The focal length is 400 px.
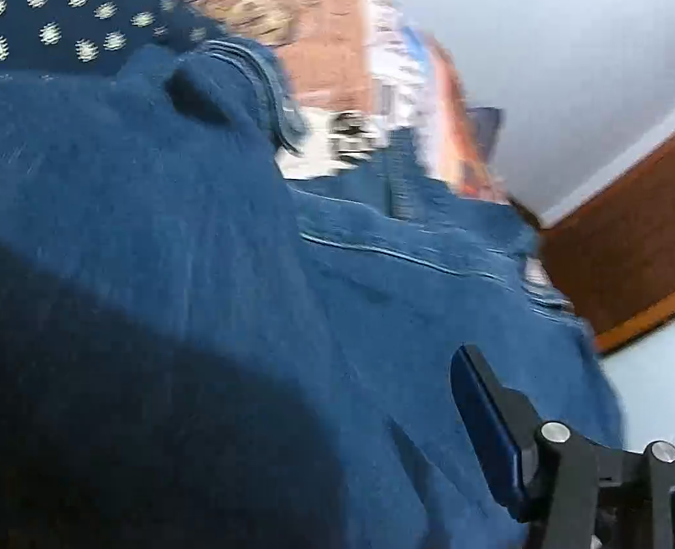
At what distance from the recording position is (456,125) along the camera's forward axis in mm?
568

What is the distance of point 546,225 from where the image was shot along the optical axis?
6.976 feet

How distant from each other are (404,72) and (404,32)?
118 mm

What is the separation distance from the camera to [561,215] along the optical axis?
204.0cm

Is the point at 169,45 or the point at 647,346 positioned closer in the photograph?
the point at 169,45

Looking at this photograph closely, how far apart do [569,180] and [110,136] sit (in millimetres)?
2313

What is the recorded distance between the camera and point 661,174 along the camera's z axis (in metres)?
1.509

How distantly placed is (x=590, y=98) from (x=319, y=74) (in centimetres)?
169.5

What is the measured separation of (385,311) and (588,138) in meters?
2.031

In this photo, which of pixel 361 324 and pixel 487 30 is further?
pixel 487 30

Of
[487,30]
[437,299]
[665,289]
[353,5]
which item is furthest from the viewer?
[665,289]

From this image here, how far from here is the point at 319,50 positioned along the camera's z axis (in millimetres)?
387

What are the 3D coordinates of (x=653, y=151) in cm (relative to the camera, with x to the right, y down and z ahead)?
(168.2, -62.2, 156.6)

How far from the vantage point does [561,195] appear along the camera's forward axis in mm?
2027

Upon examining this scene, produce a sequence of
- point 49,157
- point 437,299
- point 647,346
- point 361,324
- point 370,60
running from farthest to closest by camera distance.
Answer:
point 647,346 → point 370,60 → point 437,299 → point 361,324 → point 49,157

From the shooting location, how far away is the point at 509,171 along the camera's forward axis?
72.67 inches

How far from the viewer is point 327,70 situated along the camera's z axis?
36.7 centimetres

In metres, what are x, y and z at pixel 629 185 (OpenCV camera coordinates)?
(1.554, -0.446, 1.677)

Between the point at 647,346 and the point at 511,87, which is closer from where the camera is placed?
the point at 647,346

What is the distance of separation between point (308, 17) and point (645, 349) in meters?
1.316

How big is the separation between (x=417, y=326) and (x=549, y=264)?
2.172 metres

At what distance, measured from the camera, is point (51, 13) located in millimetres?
129

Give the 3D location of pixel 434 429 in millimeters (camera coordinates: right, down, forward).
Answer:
(44, 71, 170)
